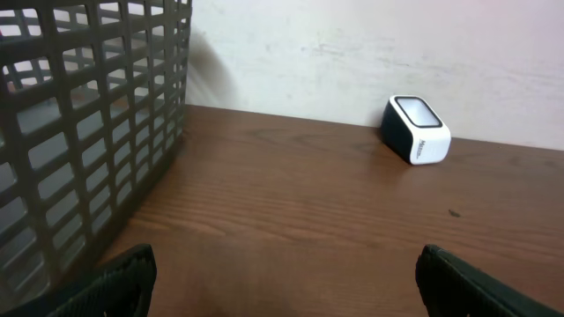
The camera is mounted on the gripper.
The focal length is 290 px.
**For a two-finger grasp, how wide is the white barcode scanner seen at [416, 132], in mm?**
~138 millimetres

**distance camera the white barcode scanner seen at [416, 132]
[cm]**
~48.0 centimetres

